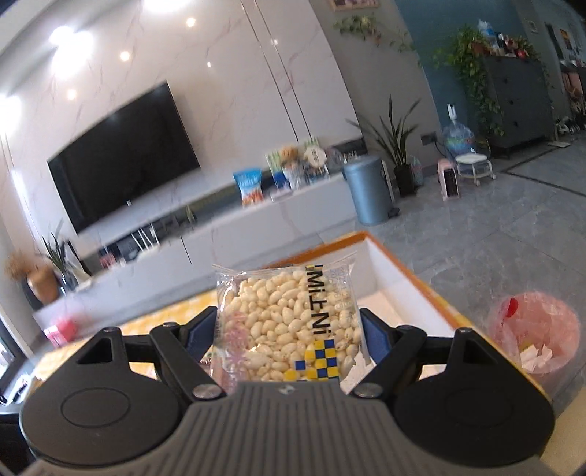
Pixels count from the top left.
Give me the range from the camera to the grey bin at column 366, row 190.
1.57m

Give me the range from the camera to the box at column 399, row 278.
0.28m

Give me the range from the camera to the spot at column 375, row 147.
1.90m

Give me the range from the camera to the spot at column 501, row 200.
1.26m

Give me the range from the camera to the spot at column 57, row 205.
1.67m

Give me the range from the camera to the spot at column 305, row 408.
0.05m

